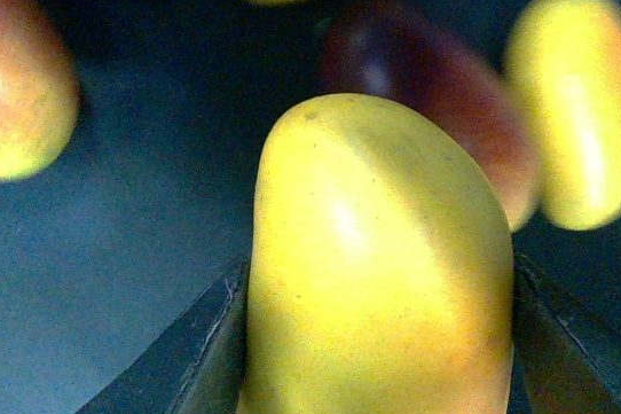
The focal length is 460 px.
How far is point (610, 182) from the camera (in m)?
0.21
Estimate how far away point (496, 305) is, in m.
0.08
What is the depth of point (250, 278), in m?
0.09
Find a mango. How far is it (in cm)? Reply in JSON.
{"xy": [380, 295], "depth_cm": 7.5}
